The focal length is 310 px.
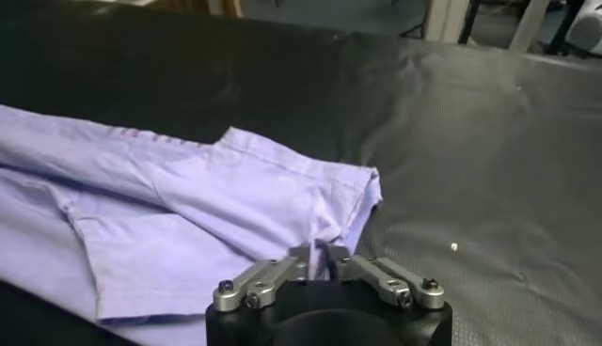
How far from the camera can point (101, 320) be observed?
0.24 m

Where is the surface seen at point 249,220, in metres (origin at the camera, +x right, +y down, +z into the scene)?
(-0.044, 0.035, 0.259)

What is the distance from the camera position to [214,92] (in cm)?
42.9

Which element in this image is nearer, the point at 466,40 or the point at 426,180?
the point at 426,180

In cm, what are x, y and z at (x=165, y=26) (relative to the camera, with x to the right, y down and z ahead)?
(-27.0, -29.7, 60.3)

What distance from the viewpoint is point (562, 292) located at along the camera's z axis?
8.75 inches

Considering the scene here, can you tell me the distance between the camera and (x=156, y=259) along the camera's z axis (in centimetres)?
25.1

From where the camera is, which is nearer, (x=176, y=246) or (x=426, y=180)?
(x=176, y=246)

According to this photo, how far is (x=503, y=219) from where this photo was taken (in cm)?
26.7

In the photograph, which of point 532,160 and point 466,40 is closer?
point 532,160

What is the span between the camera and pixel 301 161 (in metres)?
0.30

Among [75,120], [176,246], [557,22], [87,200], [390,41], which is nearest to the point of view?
[176,246]

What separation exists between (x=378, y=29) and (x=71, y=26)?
2.41 metres

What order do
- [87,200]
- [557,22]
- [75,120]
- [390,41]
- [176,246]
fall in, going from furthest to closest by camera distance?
[557,22] → [390,41] → [75,120] → [87,200] → [176,246]

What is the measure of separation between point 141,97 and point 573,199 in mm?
512

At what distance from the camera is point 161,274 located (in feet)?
0.81

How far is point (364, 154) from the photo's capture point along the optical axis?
331mm

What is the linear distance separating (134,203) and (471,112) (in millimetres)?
384

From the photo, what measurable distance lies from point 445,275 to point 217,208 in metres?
0.19

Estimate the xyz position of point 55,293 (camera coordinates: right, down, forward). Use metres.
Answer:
(-0.201, 0.094, 0.249)

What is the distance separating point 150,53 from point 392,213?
490 mm

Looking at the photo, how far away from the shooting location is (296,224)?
0.26 metres

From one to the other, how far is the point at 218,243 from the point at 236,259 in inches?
0.84
